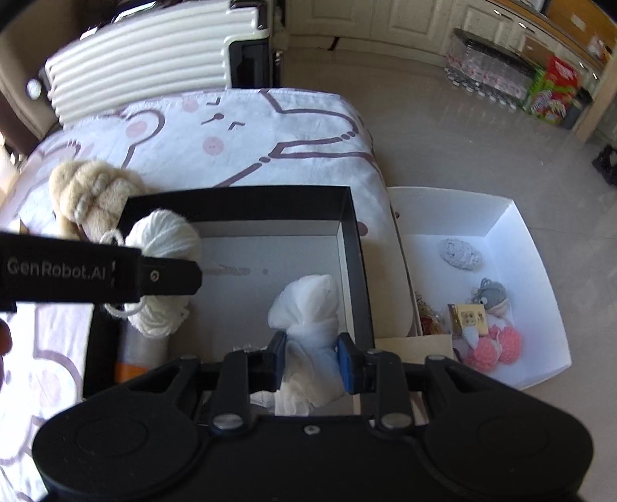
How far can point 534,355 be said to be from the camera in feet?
1.173

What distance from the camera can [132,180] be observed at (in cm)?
26.3

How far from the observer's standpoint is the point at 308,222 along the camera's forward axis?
26.8 centimetres

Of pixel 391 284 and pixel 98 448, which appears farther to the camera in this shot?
pixel 391 284

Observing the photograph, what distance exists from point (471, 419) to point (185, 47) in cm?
55.4

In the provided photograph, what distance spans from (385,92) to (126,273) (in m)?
0.993

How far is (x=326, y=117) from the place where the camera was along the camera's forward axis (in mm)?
396

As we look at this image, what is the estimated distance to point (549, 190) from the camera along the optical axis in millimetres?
661

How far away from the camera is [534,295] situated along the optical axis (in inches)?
14.72

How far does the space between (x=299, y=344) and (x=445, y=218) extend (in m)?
0.429

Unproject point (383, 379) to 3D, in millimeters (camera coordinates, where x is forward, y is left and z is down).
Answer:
(75, -19, 31)

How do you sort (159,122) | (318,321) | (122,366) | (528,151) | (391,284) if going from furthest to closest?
(528,151) → (159,122) → (391,284) → (122,366) → (318,321)

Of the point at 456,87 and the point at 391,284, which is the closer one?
the point at 391,284

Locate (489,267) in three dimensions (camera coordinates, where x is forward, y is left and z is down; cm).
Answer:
(46.9, -33.0, -0.1)

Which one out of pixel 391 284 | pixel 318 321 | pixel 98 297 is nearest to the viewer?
pixel 98 297

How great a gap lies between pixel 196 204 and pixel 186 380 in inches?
7.79

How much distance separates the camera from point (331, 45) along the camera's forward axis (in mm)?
994

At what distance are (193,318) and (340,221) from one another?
0.160 meters

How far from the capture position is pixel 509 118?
87.8 cm

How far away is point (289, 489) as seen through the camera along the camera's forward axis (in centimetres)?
3.9

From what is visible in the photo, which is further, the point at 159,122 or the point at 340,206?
the point at 159,122

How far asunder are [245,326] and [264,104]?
14.00 inches

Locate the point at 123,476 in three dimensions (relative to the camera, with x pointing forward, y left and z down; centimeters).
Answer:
(3.3, 3.5, 3.8)
